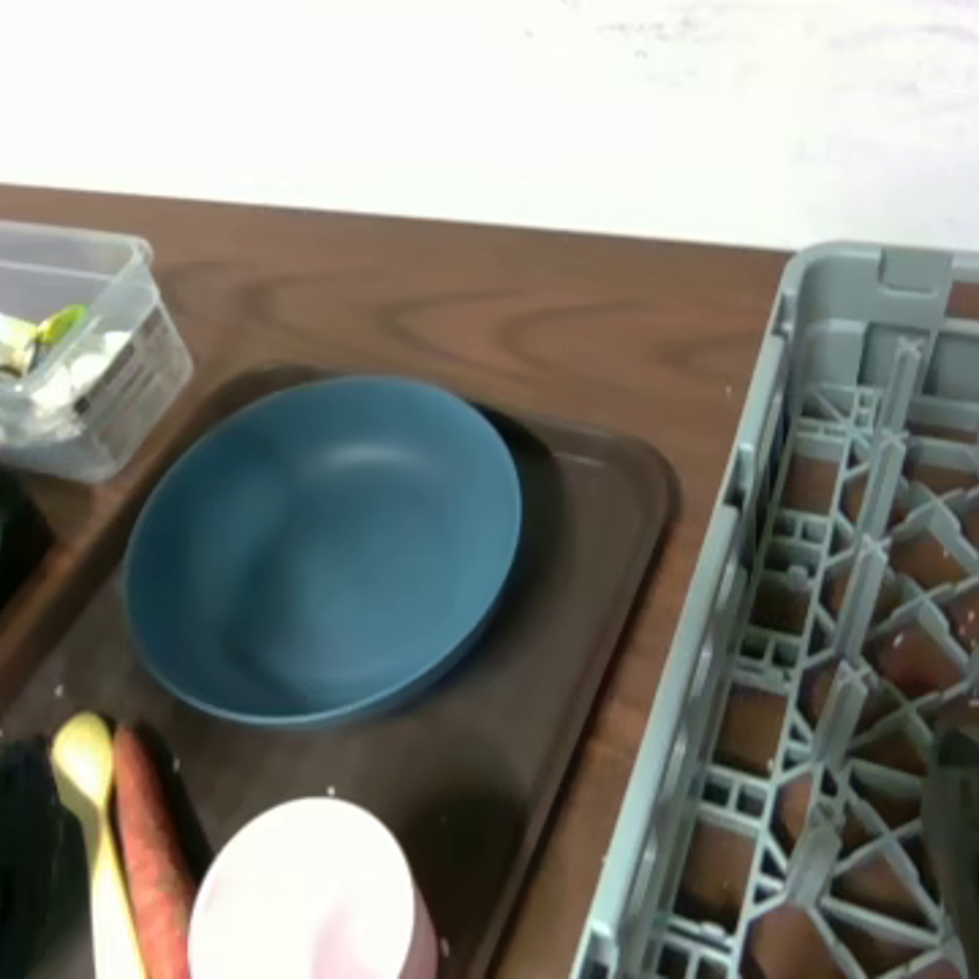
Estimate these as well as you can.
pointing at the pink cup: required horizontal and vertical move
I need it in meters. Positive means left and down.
0.055, 0.176

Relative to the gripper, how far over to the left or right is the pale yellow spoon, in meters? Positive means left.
0.192

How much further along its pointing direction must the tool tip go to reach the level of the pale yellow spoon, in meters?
0.267

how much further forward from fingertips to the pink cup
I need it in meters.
0.132

